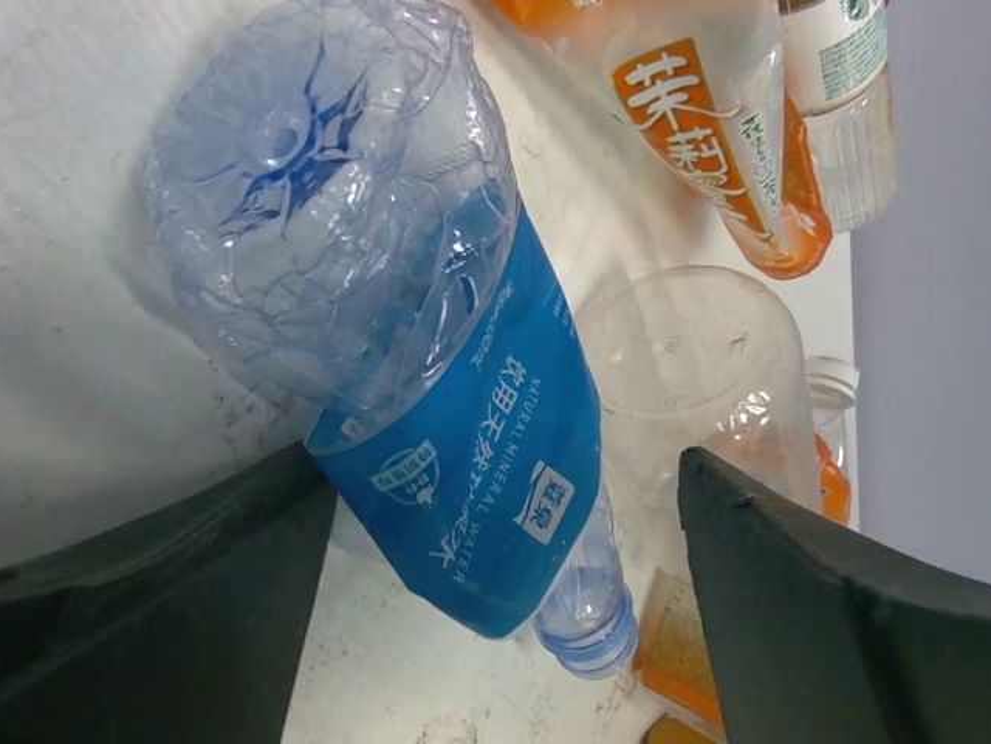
Need the left-right offset of the blue-labelled bottle near (366, 282) wrt the fingertips. (in cm) left 2.1 centimeters
Work out how far the blue-labelled bottle near (366, 282) is from the camera's viewpoint. (in cm) 10.9 centimeters
